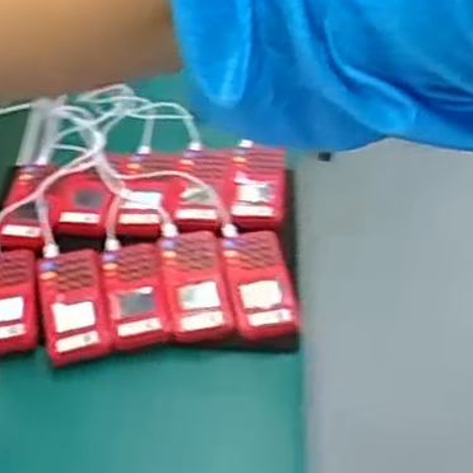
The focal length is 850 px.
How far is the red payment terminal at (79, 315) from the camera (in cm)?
88.2
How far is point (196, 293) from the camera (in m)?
0.86
